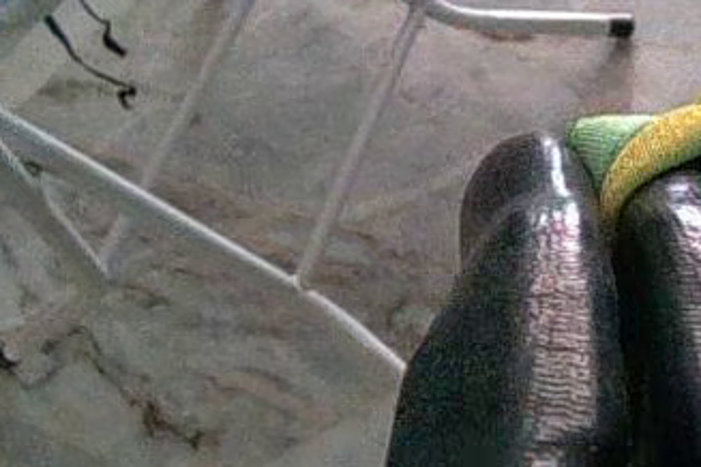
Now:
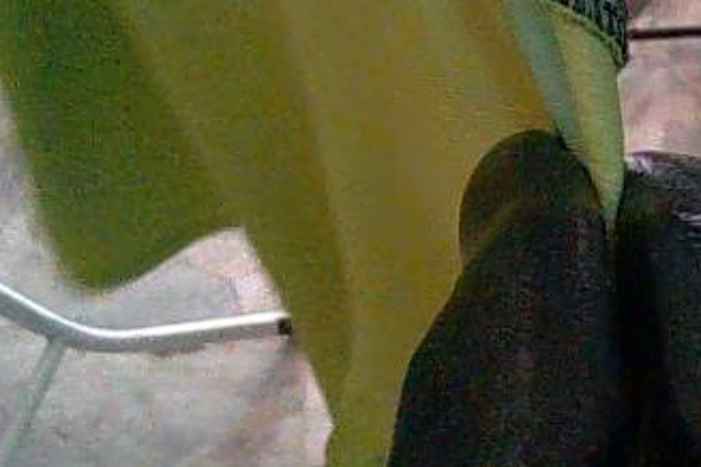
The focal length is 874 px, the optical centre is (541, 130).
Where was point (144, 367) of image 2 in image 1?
[478, 47]
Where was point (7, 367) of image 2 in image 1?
[358, 31]
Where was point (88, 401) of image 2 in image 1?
[429, 72]
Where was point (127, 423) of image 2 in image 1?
[464, 95]
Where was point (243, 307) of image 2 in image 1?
[571, 5]
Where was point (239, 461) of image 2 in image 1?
hidden
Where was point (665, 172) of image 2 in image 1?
on the gripper
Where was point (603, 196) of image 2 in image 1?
on the gripper
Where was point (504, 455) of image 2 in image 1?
on the gripper
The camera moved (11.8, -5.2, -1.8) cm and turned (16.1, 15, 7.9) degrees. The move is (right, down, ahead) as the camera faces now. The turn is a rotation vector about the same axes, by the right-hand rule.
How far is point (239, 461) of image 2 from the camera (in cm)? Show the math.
Same point in image 1: hidden, so can't triangulate
Depth by eye: about 87.6 cm
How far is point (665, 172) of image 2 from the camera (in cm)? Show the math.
Same point in image 1: it moves with the camera, so can't triangulate
Depth by eye: about 8.0 cm
